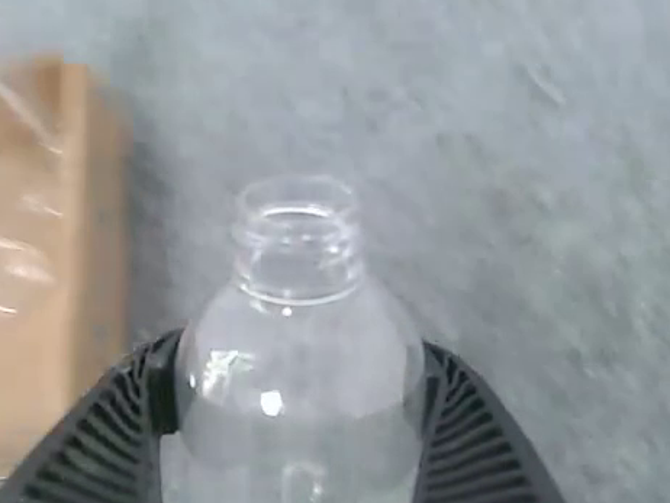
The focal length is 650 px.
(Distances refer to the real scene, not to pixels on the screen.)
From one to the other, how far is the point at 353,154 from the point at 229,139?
2.26 inches

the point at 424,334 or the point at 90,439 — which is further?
the point at 424,334

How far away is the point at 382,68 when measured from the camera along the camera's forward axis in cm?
31.2

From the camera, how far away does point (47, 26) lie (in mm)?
336

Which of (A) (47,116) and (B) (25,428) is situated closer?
(B) (25,428)

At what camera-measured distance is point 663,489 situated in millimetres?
230

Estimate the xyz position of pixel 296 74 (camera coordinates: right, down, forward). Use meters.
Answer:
(-0.018, -0.085, 0.313)

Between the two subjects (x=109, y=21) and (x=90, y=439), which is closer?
(x=90, y=439)

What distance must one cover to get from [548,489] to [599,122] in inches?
9.38

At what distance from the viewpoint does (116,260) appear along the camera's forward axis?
26.5 centimetres

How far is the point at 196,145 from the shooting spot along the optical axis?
29.9 cm

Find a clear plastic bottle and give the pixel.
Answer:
(296, 337)

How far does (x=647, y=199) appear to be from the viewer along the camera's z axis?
277 millimetres

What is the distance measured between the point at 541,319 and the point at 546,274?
0.02m

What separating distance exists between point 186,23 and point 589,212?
0.21 m

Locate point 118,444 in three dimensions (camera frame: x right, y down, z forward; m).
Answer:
(-0.034, 0.030, 0.101)

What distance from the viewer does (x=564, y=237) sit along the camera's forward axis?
0.27 metres

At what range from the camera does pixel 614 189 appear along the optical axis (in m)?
0.28
